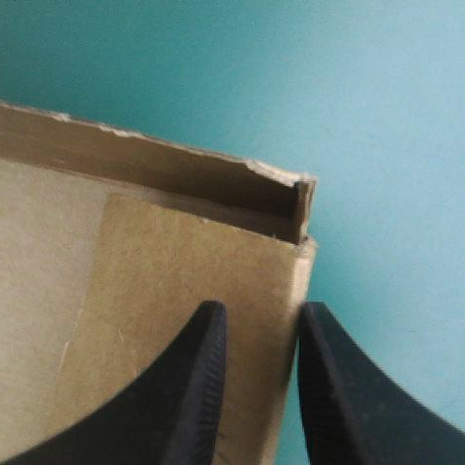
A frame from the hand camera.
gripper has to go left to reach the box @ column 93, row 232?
Yes
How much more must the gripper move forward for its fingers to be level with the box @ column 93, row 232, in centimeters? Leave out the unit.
10.0
